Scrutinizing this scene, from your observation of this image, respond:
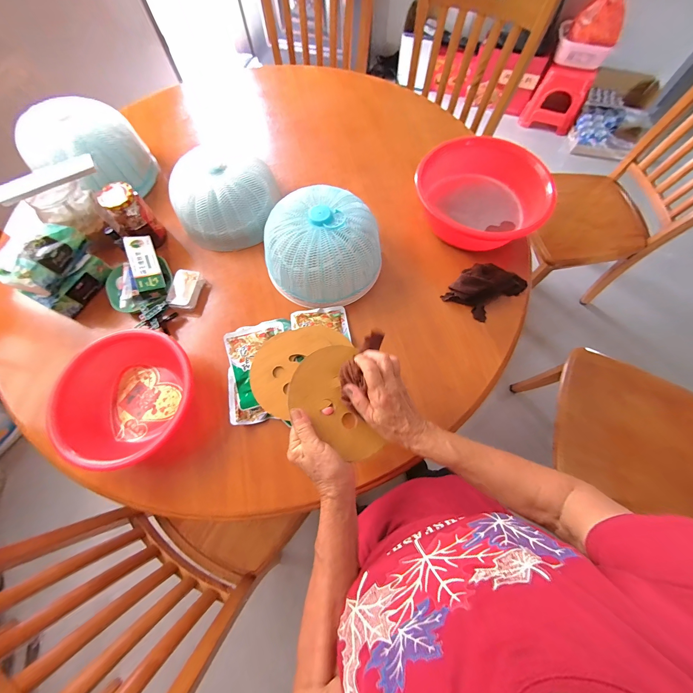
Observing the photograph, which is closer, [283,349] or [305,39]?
[283,349]

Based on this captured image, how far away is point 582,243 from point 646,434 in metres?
0.691

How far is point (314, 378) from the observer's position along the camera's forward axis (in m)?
0.410

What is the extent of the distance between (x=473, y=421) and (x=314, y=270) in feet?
3.519

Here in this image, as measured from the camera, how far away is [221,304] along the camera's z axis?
632 mm

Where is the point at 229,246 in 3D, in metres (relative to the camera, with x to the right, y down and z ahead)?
(-0.259, -0.221, 0.644)

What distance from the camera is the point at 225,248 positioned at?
0.648 metres

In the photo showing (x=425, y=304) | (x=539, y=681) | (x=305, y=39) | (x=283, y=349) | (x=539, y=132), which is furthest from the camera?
(x=539, y=132)

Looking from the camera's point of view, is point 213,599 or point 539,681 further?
point 213,599

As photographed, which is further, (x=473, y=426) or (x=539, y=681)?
(x=473, y=426)

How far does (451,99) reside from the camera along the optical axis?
42.61 inches

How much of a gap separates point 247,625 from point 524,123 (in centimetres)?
280.6

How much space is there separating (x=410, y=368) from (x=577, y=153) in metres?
1.978

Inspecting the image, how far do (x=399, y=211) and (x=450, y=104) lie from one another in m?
0.755

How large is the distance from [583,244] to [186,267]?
52.55 inches

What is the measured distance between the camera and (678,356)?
1.186 m

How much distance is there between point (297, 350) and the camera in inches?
21.07

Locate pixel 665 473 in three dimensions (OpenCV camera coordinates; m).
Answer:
(0.831, 0.330, 0.759)

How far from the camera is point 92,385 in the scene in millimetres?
530

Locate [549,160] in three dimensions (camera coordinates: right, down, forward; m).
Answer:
(1.240, -1.139, 1.782)

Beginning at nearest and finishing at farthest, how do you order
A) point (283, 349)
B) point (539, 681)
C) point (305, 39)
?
point (539, 681) → point (283, 349) → point (305, 39)

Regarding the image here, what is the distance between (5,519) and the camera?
1.181 metres

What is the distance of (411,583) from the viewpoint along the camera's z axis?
0.862 ft
